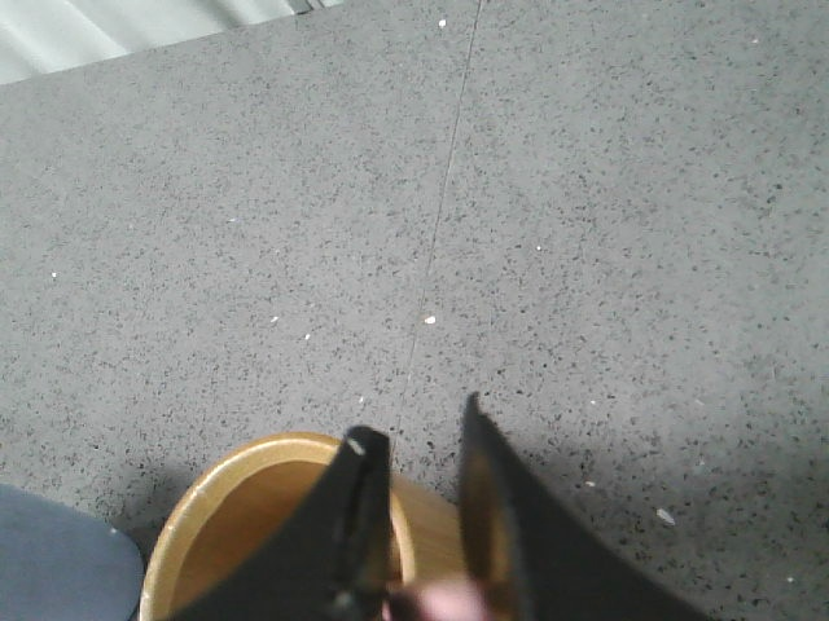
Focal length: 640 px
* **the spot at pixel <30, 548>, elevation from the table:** 8.2 centimetres
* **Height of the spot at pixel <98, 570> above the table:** 3.9 centimetres
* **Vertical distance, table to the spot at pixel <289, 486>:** 10.9 centimetres
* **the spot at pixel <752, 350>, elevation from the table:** 0.0 centimetres
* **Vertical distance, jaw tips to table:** 17.5 centimetres
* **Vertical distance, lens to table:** 28.4 centimetres
